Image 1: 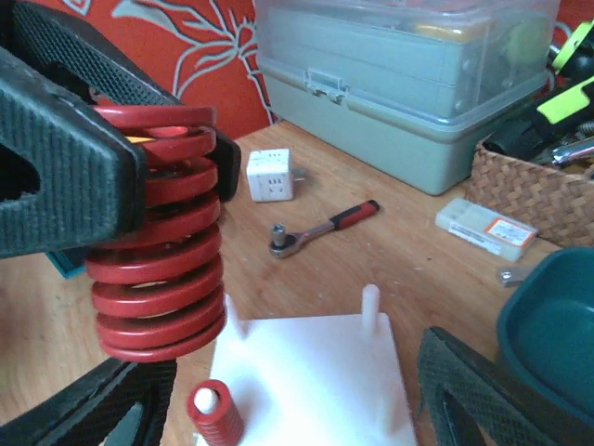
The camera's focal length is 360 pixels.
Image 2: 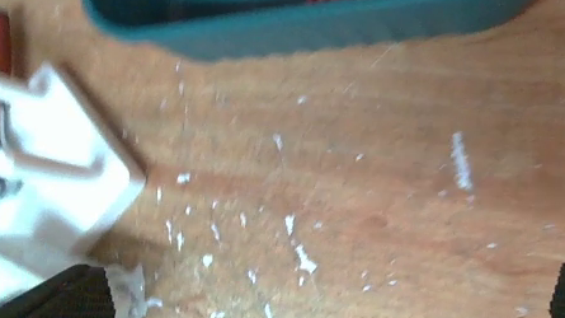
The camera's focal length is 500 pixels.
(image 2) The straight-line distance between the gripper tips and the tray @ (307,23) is 14 cm.
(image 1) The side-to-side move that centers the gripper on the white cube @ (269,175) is 4 cm to the left.
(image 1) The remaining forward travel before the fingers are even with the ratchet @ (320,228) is 32 cm.
